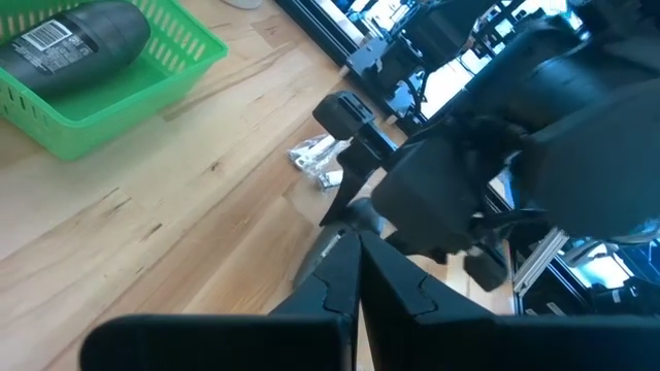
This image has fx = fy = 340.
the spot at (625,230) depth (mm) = 138
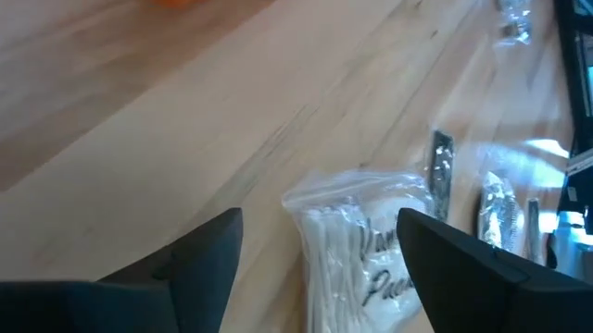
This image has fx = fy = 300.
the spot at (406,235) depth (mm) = 100
